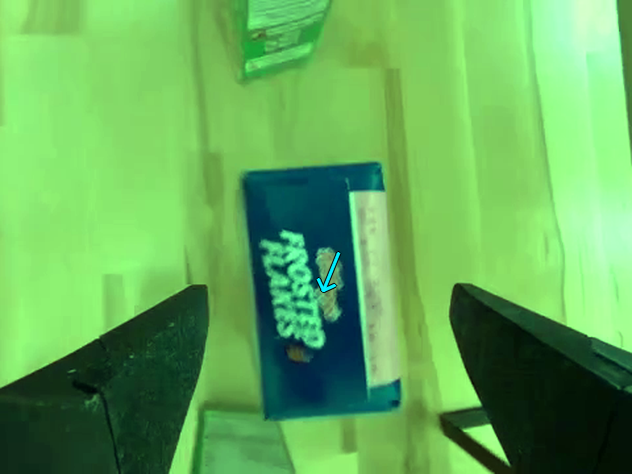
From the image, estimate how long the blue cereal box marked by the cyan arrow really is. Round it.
about 0.07 m

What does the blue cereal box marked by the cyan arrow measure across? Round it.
about 0.04 m

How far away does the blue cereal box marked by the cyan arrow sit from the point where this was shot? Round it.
about 0.12 m

